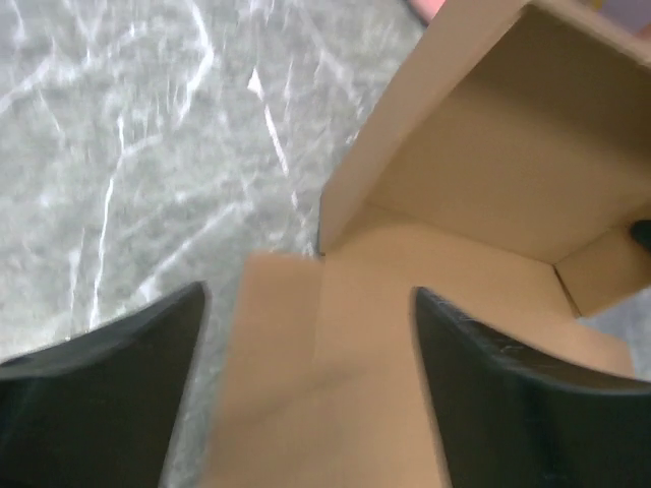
Input: Quick one: lateral offset from the jaws to the paper box @ x=478, y=173?
Output: 11.5 centimeters right
Input: How far must the end effector move forward until its tips are level with the paper box @ x=478, y=173?
Output: 14.2 centimeters
